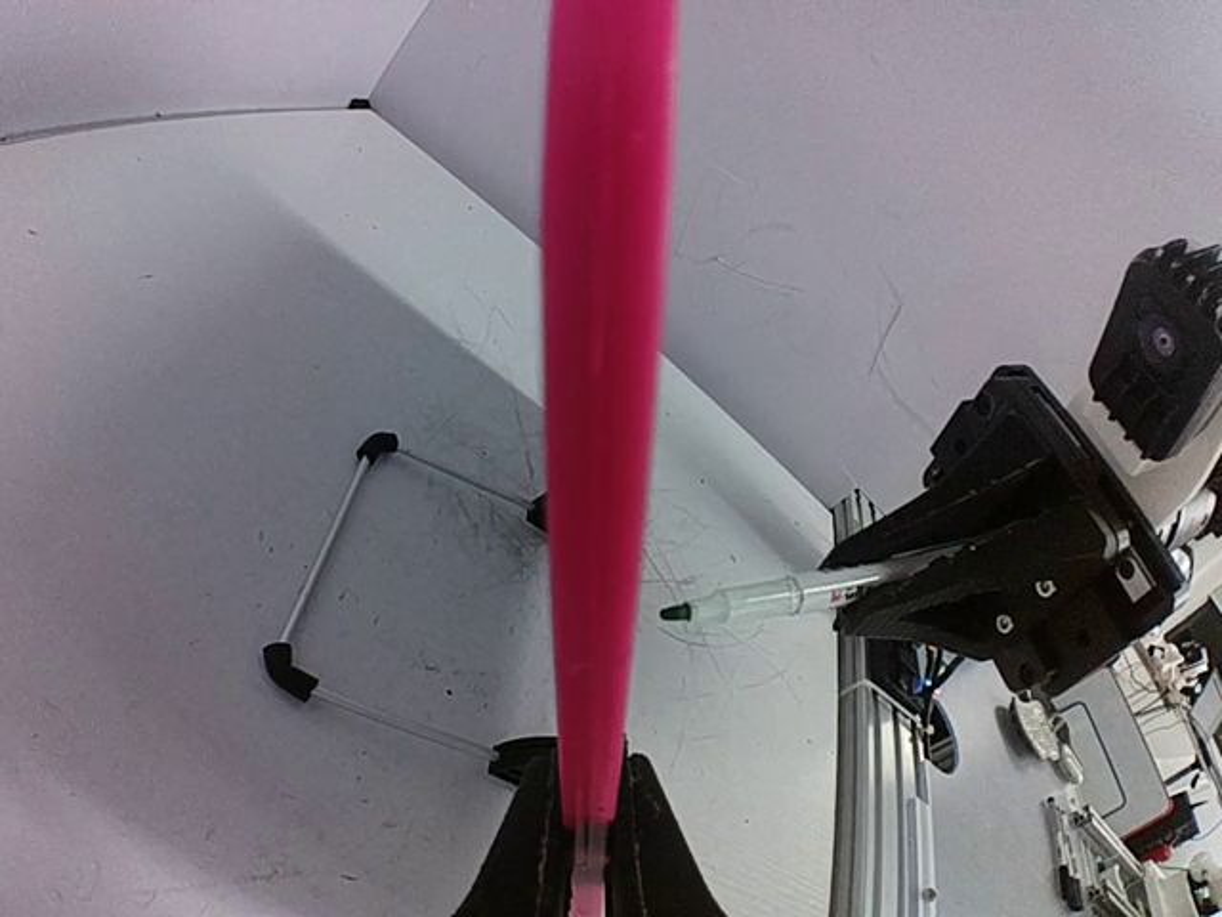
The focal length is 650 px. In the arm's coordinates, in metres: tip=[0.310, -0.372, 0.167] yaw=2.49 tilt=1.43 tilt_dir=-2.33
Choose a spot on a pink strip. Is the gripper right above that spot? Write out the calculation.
Pink strip: at (613, 46)
Going straight down, the gripper lands at: (321, 908)
Error right in the picture: about -0.056 m (measured in the arm's xy plane; from this camera angle, the point appears right of the landing spot)
Error up in the picture: about -0.011 m (measured in the arm's xy plane; from this camera angle, the point appears above the landing spot)
Picture right, in the arm's axes = (cos(yaw), sin(yaw)) = (cos(2.49), sin(2.49)) = (-0.795, 0.606)
Picture up, in the arm's axes = (-sin(yaw), cos(yaw)) = (-0.606, -0.795)
Move = error right * picture right + error up * picture up = -0.056 * (-0.795, 0.606) + (-0.011) * (-0.606, -0.795) = (0.051, -0.025) m
Goal = tip + move = (0.310, -0.372) + (0.051, -0.025) = (0.361, -0.397) m
Length of the move = sqrt(0.051^2 + (-0.025)^2) = 0.057 m
Lined up (within 0.02 m)? 0.057 >= 0.02, so no
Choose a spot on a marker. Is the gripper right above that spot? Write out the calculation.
Marker: at (804, 593)
Going straight down, the gripper lands at: (321, 908)
Error right in the picture: about 0.048 m
Error up in the picture: about 0.051 m
Picture right, in the arm's axes = (cos(yaw), sin(yaw)) = (cos(2.49), sin(2.49)) = (-0.795, 0.606)
Picture up, in the arm's axes = (-sin(yaw), cos(yaw)) = (-0.606, -0.795)
Move = error right * picture right + error up * picture up = 0.048 * (-0.795, 0.606) + 0.051 * (-0.606, -0.795) = (-0.069, -0.011) m
Goal = tip + move = (0.310, -0.372) + (-0.069, -0.011) = (0.241, -0.383) m
Length of the move = sqrt((-0.069)^2 + (-0.011)^2) = 0.070 m
Lined up (within 0.02 m)? 0.070 >= 0.02, so no
